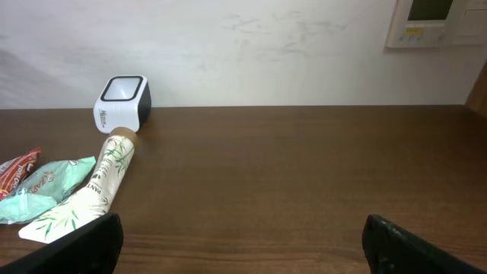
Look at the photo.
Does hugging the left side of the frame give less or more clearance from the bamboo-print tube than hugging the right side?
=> Less
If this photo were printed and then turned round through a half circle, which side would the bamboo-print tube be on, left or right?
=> Right
